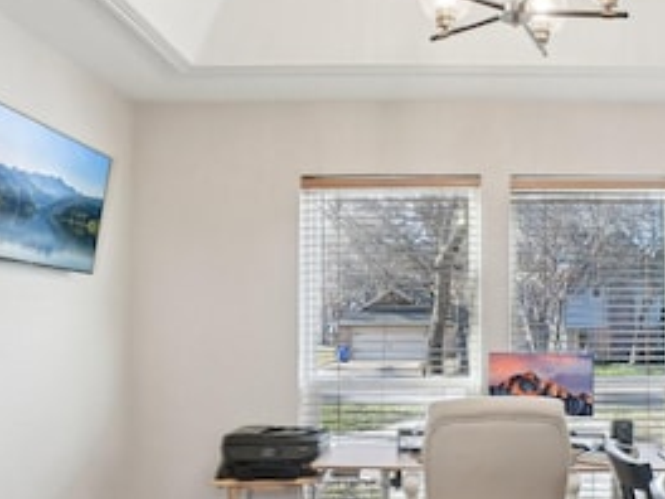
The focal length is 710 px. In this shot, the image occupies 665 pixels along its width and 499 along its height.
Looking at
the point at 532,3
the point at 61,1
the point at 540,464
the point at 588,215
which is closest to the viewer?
the point at 532,3

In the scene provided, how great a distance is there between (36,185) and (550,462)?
6.95 ft

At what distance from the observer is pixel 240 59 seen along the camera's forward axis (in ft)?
11.0

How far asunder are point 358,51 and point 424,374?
152 cm

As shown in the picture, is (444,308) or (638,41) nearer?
(638,41)

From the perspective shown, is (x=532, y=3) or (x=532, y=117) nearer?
(x=532, y=3)

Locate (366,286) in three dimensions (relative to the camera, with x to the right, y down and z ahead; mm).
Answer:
(193, 191, 3667)

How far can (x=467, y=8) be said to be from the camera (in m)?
2.86

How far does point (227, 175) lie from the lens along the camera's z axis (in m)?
3.86

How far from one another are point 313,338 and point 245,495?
2.70 ft

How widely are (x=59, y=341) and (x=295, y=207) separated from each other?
1190mm

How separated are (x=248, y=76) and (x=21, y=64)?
84 cm

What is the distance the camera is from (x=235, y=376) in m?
3.71

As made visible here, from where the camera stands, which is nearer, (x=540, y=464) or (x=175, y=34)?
(x=540, y=464)

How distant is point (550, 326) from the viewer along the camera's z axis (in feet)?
11.2

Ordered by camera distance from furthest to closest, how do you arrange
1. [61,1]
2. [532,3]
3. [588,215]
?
[588,215] > [61,1] > [532,3]

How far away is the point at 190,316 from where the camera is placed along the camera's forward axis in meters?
3.81

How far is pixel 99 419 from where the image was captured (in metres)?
3.55

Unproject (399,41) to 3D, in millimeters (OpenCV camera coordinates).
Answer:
(314, -868, 3185)

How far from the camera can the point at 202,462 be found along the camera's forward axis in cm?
368

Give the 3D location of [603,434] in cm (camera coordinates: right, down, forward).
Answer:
(125, 85, 306)

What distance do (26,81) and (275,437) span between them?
66.0 inches

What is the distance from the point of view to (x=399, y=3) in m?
3.19
